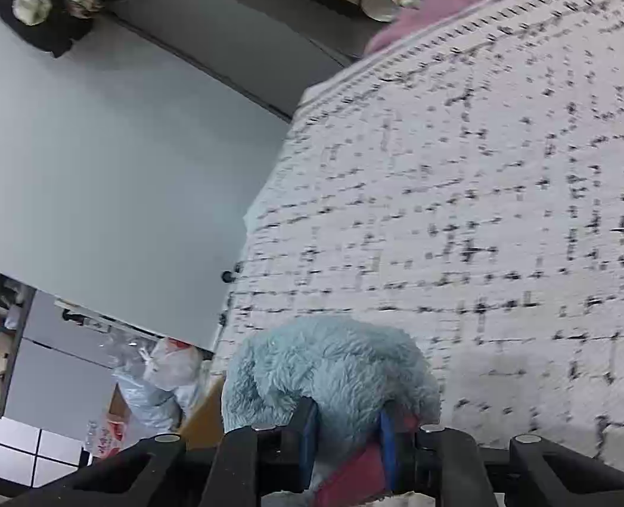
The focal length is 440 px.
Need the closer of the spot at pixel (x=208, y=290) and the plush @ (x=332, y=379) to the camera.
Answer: The plush @ (x=332, y=379).
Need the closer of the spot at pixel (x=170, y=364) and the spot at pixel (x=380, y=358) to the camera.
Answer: The spot at pixel (x=380, y=358).
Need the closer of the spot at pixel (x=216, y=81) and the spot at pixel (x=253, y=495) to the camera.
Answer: The spot at pixel (x=253, y=495).
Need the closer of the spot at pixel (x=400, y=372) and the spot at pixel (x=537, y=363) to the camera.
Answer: The spot at pixel (x=400, y=372).
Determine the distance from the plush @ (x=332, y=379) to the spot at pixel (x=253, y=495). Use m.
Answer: Around 0.070 m.
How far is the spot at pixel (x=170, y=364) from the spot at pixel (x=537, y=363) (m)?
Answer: Around 1.360 m.
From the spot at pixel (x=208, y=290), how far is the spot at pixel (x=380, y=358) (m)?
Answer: Around 1.408 m.
